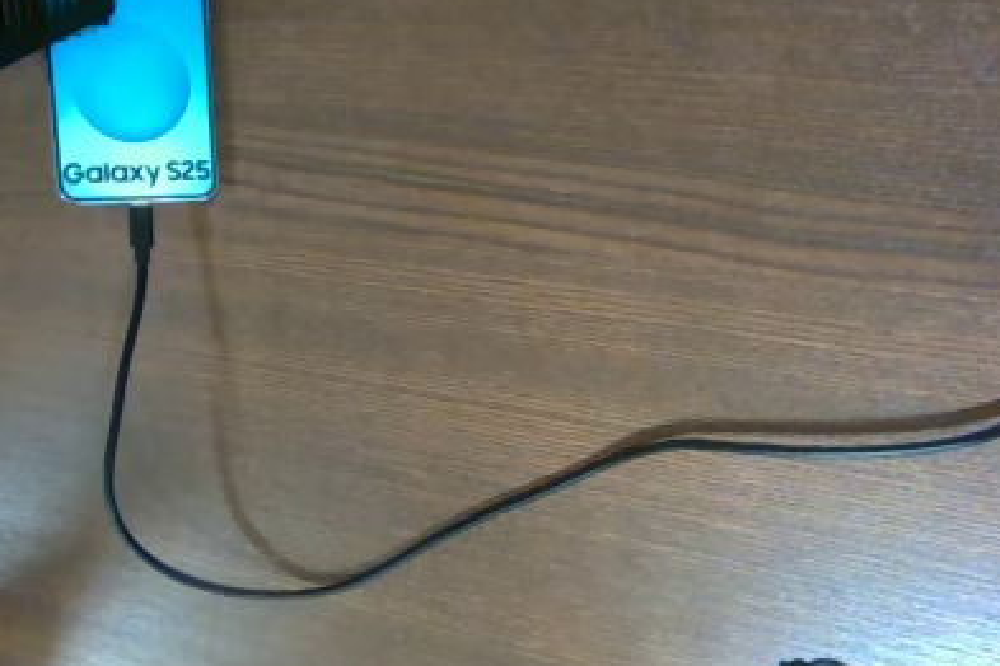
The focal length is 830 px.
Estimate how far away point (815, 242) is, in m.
0.31
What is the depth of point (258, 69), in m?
0.37
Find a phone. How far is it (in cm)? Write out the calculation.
Position in the image: (136, 125)
Edge pixels: (50, 76), (211, 67)
Span in pixels = √((211 - 50)² + (76 - 67)²) = 161 px
True span ≈ 7.2 cm
Distance = focal length × true span / span in pixels = 830 × 7.2 / 161 = 37.1 cm
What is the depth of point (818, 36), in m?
0.30
